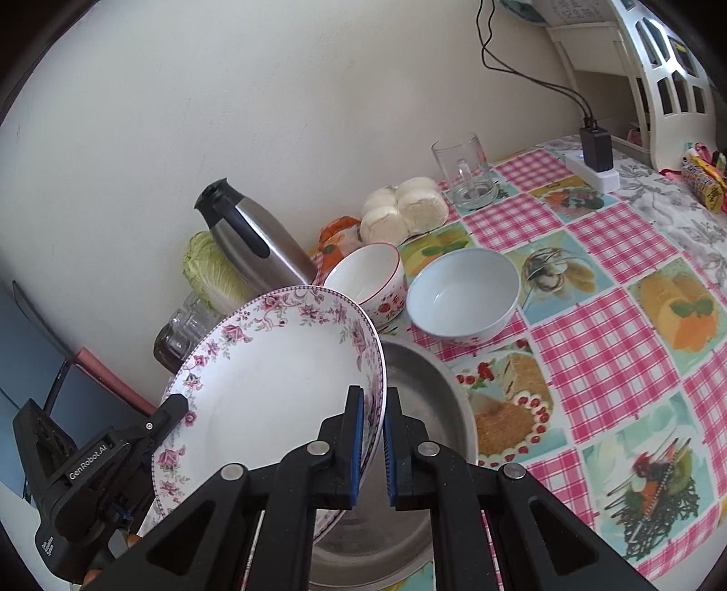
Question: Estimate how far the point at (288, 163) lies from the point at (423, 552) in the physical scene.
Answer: Best guess: 67.7 cm.

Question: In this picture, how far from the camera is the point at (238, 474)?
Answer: The camera is 6.5 cm from the point at (238, 474).

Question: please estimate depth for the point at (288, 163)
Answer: Approximately 53.6 cm.

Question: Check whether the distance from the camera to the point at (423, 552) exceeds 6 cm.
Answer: Yes

